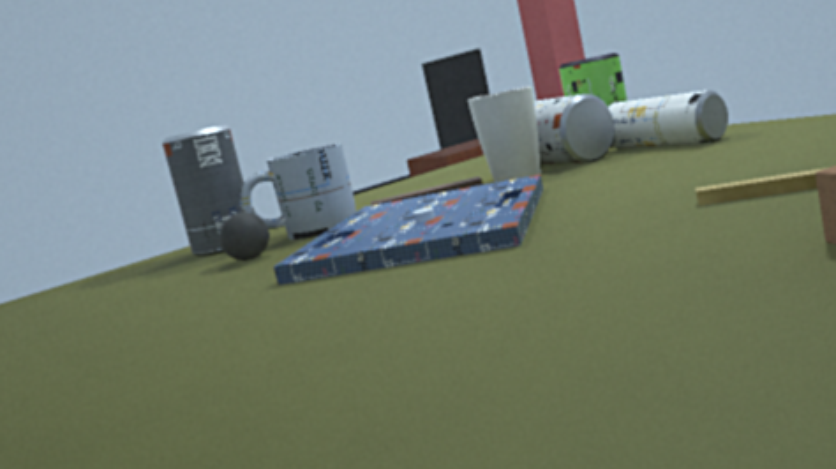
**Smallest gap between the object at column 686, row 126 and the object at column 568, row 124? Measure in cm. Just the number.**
0.8

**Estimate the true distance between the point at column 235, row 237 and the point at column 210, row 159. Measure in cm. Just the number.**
11.6

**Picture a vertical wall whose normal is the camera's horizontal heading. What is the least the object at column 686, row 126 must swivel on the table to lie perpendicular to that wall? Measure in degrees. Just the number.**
30

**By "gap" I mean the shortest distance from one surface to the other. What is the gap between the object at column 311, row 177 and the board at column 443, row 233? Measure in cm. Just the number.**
1.0

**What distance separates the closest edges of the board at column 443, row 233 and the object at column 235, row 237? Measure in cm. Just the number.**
5.9

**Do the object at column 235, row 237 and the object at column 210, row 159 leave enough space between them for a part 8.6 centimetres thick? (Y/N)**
N.

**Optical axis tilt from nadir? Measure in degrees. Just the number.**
79

